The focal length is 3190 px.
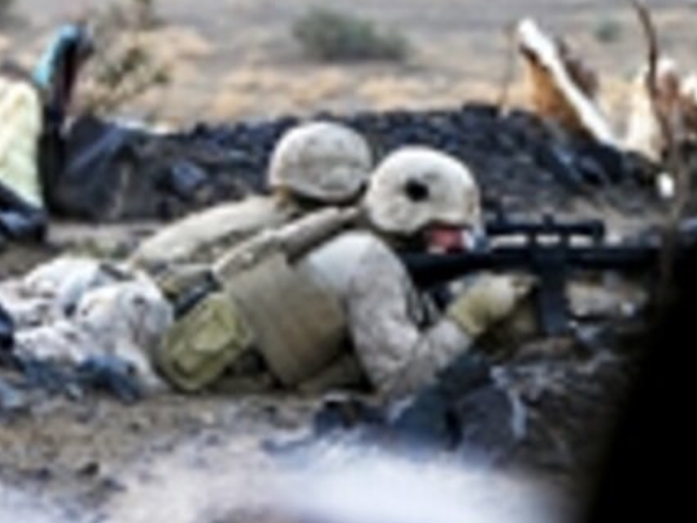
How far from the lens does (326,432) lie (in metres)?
4.93

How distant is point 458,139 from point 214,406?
3703 mm

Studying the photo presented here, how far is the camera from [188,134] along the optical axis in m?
9.30

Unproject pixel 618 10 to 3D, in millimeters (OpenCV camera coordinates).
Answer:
(1542, -1435, 18261)

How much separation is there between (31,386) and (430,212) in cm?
79

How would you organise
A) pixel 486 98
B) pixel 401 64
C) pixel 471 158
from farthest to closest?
1. pixel 401 64
2. pixel 486 98
3. pixel 471 158

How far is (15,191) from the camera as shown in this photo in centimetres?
824

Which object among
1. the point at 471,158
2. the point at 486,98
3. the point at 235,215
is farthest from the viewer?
the point at 486,98

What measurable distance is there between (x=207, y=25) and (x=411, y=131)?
26.1 ft

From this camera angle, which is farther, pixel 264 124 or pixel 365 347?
pixel 264 124

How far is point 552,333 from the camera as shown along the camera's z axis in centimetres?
565

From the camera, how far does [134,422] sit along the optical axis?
559 centimetres

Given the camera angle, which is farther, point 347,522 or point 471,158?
point 471,158

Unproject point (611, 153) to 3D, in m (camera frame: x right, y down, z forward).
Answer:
(0.78, -0.32, 9.47)

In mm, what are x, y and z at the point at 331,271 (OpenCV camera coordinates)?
(-31, 18, 5839)

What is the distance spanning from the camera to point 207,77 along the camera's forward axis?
14.5 meters

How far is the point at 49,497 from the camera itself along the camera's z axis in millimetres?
4696

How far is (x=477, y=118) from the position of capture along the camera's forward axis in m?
9.63

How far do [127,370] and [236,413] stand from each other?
0.37 m

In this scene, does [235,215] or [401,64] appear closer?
[235,215]

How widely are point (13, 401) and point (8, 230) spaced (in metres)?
2.43

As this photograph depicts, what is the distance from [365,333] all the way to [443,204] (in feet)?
0.96

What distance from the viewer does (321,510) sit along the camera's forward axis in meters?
3.06
